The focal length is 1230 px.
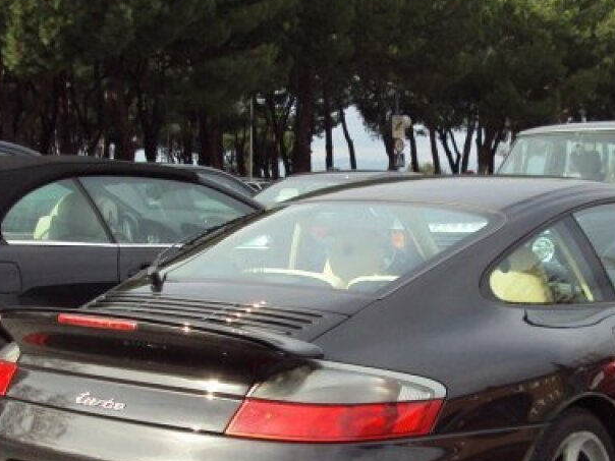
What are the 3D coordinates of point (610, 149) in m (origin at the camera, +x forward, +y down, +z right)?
(11.54, -0.77, 2.86)

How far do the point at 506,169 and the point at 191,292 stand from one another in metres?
8.29

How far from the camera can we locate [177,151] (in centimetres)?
5501

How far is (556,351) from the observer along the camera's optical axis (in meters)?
3.91

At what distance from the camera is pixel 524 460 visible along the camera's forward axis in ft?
12.0

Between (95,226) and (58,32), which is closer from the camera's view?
(95,226)

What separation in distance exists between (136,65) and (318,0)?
6.54m

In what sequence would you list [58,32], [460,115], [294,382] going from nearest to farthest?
[294,382] → [58,32] → [460,115]

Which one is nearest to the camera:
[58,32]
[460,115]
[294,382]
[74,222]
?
[294,382]

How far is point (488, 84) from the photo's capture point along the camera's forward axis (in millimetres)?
48882

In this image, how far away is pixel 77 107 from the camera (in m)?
37.7

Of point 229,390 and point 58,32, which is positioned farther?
point 58,32

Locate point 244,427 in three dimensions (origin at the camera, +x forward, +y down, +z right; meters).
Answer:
(3.39, 0.54, -0.17)

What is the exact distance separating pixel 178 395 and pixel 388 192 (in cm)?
151

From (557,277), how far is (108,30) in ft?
82.9

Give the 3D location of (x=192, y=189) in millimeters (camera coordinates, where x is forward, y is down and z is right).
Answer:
(7235, -231, -655)

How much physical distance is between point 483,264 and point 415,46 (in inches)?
1493

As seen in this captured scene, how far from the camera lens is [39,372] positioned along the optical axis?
157 inches

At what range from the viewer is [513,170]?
39.0ft

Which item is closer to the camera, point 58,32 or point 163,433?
point 163,433

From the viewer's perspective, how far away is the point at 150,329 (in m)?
3.61

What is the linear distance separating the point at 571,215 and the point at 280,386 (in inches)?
64.0

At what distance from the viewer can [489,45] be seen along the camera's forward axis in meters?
48.6
